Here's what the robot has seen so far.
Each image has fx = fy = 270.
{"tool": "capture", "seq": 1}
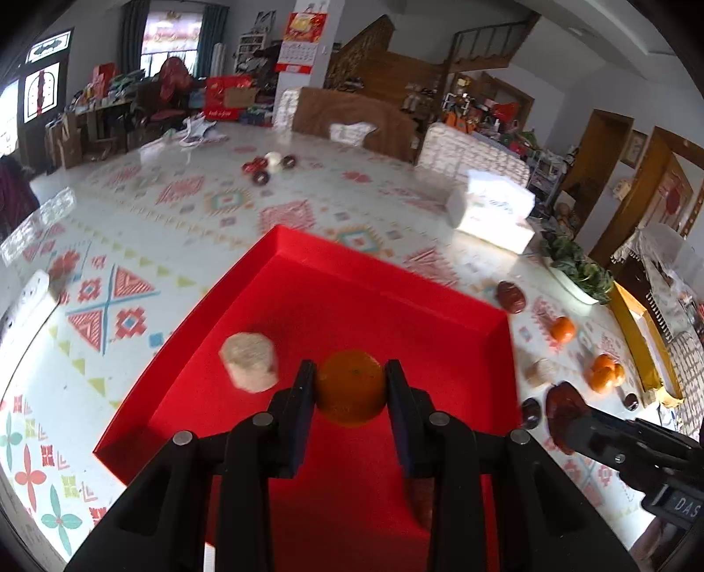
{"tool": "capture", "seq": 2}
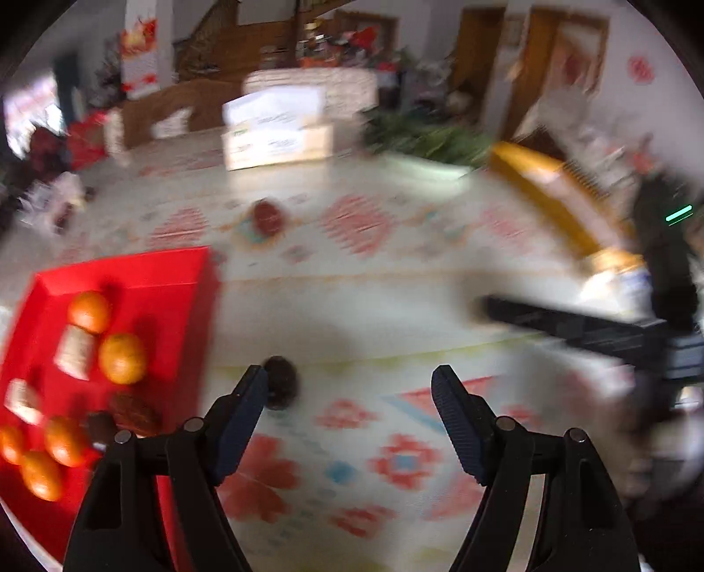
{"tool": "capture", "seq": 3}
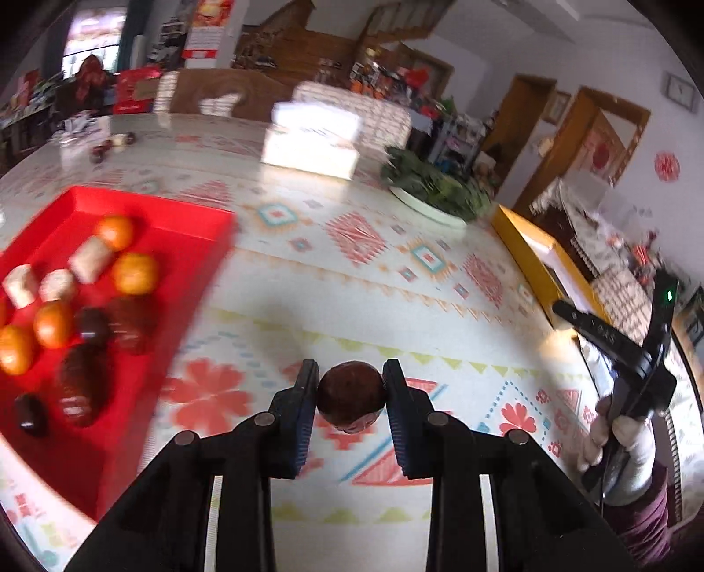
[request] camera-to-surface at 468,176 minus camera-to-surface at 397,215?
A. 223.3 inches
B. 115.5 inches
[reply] B. 115.5 inches
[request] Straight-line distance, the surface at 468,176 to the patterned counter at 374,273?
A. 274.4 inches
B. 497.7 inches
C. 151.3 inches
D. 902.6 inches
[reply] C. 151.3 inches
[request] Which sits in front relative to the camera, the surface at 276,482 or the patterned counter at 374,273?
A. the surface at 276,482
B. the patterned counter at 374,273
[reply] A. the surface at 276,482
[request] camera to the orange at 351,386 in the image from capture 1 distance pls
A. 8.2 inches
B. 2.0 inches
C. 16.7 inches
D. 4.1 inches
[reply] D. 4.1 inches
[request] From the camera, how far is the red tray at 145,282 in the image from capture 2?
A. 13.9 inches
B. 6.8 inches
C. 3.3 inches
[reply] B. 6.8 inches
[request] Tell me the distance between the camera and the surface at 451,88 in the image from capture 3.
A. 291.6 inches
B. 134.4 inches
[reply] B. 134.4 inches
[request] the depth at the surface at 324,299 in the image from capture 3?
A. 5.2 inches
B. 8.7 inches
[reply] B. 8.7 inches
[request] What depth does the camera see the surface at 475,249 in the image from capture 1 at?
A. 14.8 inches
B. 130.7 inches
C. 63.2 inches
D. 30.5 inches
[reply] A. 14.8 inches
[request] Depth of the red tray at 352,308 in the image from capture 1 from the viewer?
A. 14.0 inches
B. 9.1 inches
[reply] B. 9.1 inches
